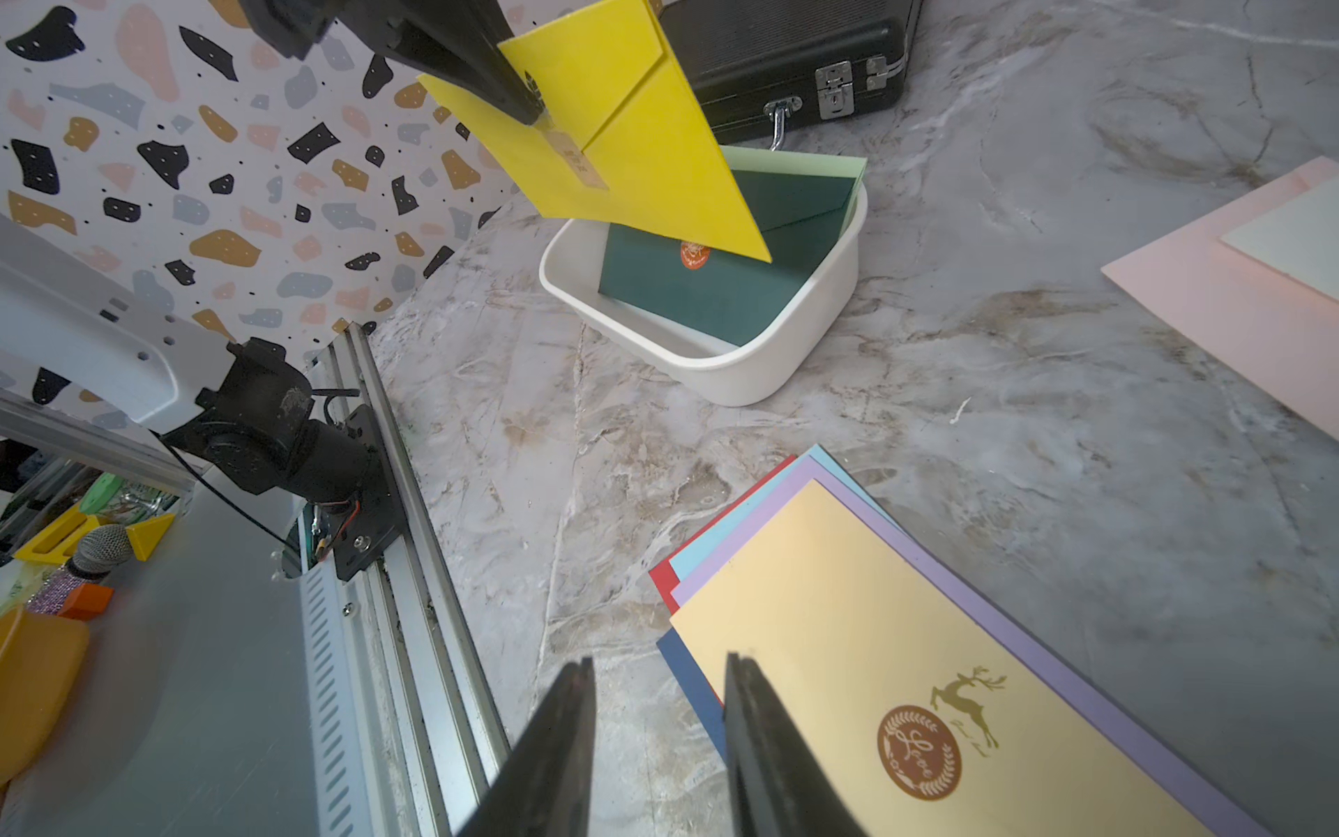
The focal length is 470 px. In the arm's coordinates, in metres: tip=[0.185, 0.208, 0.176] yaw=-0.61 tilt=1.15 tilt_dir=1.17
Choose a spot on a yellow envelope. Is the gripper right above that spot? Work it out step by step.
Yellow envelope: at (621, 158)
Going straight down, the gripper lands at: (808, 744)
Offset right in the image ≈ -0.022 m
Offset up in the image ≈ 0.209 m
Image right, in the arm's axes = (cos(yaw), sin(yaw)) = (cos(-0.61), sin(-0.61)) = (0.820, -0.573)
Image up, in the arm's axes = (-sin(yaw), cos(yaw)) = (0.573, 0.820)
Move = offset right * image right + offset up * image up = -0.022 * (0.820, -0.573) + 0.209 * (0.573, 0.820) = (0.102, 0.184) m
Target = tip + move = (0.185, 0.208) + (0.102, 0.184) = (0.287, 0.392) m
Length of the move = sqrt(0.102^2 + 0.184^2) = 0.210 m
Lined up (within 0.02 m)? 0.210 >= 0.02, so no
